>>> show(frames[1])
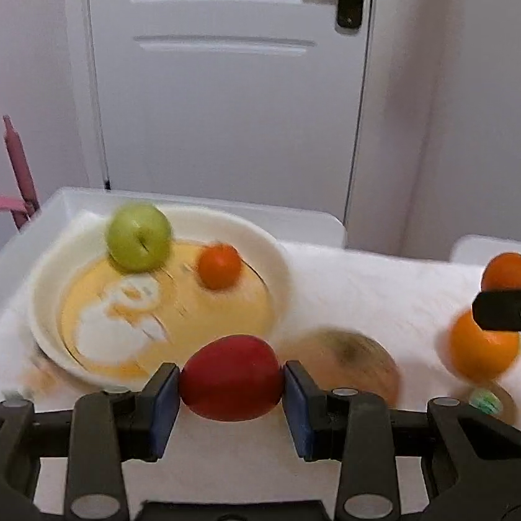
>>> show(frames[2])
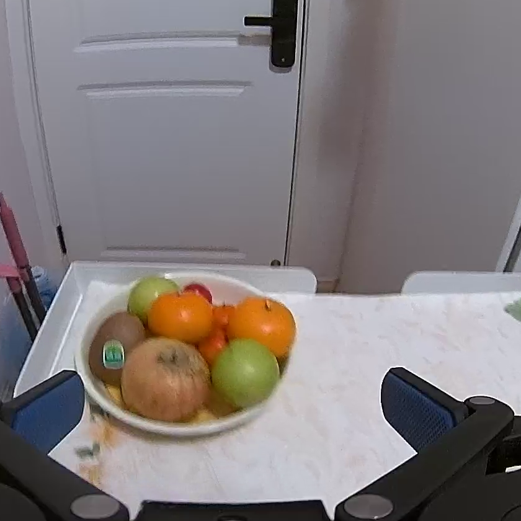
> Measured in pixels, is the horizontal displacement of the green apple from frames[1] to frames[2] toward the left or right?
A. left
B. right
B
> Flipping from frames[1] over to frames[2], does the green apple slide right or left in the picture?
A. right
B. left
A
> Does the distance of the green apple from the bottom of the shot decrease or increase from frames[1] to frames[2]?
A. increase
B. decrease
B
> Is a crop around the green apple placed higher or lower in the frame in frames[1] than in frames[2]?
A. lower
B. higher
B
